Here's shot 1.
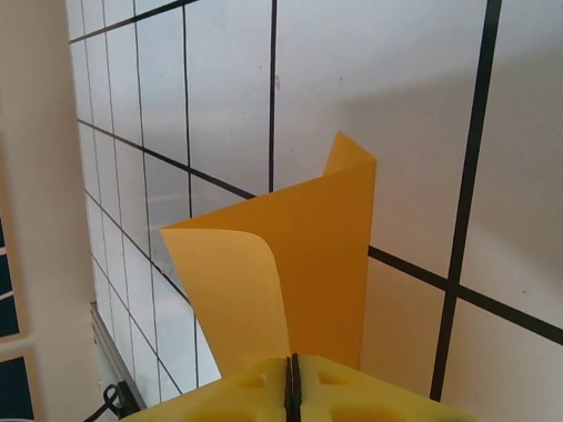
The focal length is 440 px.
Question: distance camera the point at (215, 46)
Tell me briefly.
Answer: Approximately 23.3 cm.

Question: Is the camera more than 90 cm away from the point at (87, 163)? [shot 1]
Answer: no

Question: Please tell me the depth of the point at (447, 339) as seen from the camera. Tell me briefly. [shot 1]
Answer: Somewhere near 13.1 cm.

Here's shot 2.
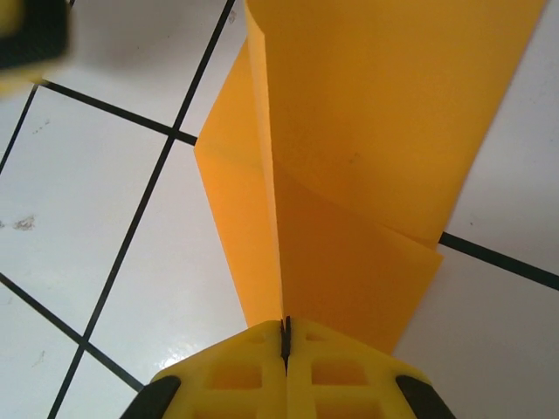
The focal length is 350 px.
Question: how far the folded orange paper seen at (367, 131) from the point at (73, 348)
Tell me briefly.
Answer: Best guess: 15.4 cm.

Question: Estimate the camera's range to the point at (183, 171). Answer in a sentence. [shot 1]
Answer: I'd say 29.6 cm.

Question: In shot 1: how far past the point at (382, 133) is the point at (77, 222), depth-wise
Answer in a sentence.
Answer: The point at (77, 222) sits 55.4 cm further back.

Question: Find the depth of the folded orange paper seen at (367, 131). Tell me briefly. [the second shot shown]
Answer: Approximately 11.9 cm.

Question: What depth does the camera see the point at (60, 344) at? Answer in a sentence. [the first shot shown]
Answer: Its depth is about 73.7 cm.

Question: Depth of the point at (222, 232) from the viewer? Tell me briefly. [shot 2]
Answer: Roughly 13.5 cm.

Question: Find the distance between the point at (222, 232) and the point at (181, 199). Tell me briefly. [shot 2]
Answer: roughly 2.4 cm

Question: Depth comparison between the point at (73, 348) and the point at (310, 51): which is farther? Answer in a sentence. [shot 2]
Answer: The point at (73, 348) is further.

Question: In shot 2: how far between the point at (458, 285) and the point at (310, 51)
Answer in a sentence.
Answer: That's roughly 9.6 cm.

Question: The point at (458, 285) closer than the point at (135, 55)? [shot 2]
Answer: yes

